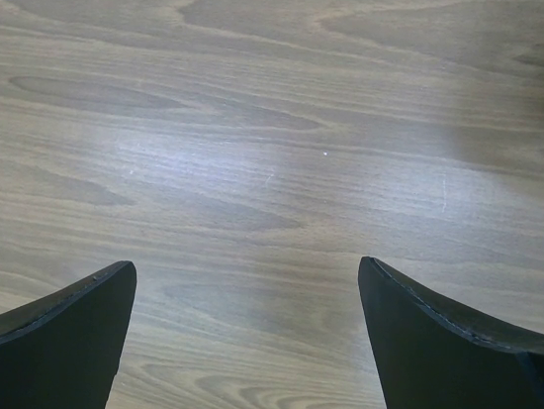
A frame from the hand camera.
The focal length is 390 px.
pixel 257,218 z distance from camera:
0.289 m
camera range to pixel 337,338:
0.281 m
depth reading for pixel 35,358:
0.080 m
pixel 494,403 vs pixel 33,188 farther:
Pixel 33,188
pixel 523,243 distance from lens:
0.263 m
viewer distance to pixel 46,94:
0.314 m
